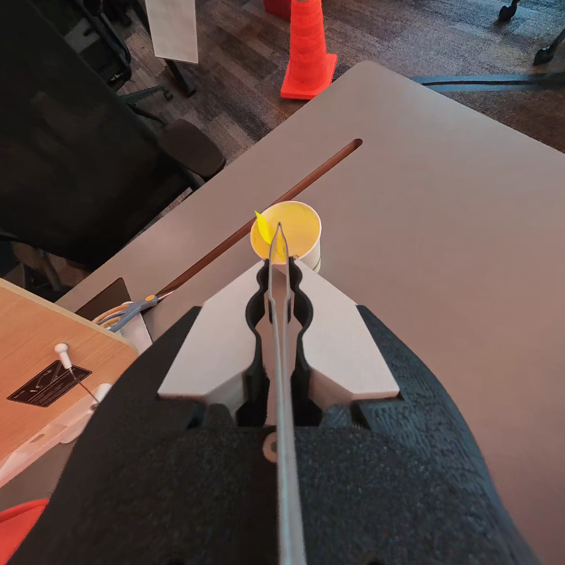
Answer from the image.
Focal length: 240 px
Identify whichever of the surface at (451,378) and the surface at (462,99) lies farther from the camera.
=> The surface at (462,99).
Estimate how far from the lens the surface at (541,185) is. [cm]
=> 33 cm.
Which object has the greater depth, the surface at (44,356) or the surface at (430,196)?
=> The surface at (430,196).
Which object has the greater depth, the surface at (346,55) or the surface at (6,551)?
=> The surface at (346,55).
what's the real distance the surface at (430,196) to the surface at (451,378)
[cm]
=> 27 cm.
